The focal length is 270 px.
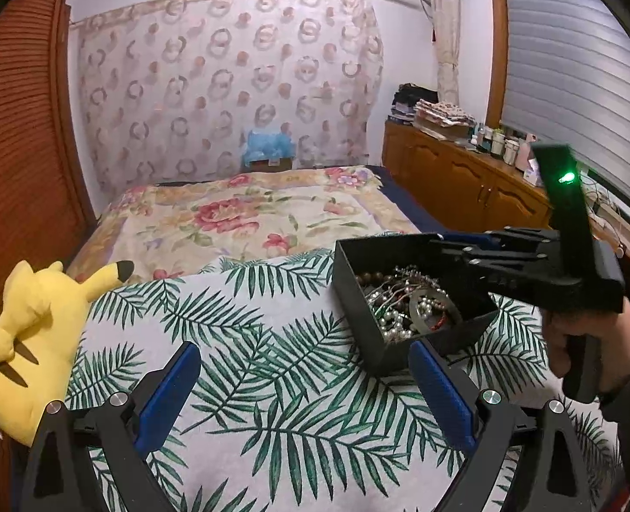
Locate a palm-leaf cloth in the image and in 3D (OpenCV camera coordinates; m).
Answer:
(263, 363), at (-0.045, 0.094, 0.216)

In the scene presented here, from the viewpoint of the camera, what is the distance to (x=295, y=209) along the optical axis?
1.059 metres

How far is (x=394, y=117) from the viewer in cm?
195.1

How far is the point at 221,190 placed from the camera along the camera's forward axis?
1189mm

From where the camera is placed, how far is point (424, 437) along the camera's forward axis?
0.163 metres

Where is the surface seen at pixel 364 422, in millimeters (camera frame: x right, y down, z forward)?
(40, 130, 177)

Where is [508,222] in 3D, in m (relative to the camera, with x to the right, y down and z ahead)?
(1.007, -0.184, 1.113)

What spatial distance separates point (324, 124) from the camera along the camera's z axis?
6.220ft

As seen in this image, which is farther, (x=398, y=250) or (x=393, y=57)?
(x=393, y=57)

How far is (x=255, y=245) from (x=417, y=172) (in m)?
1.458

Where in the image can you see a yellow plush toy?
(33, 337)

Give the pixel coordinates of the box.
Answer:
(392, 346)

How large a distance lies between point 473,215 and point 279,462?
158.8 cm

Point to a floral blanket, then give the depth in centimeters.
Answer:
(228, 221), 97.2 centimeters

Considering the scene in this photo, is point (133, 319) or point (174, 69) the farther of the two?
point (174, 69)

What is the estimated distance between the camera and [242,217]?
99.7cm

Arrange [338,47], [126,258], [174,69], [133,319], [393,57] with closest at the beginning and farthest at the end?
[133,319]
[126,258]
[174,69]
[338,47]
[393,57]

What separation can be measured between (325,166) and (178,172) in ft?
3.814

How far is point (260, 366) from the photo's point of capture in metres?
0.214

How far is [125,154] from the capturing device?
1521mm

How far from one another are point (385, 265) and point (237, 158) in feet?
6.152
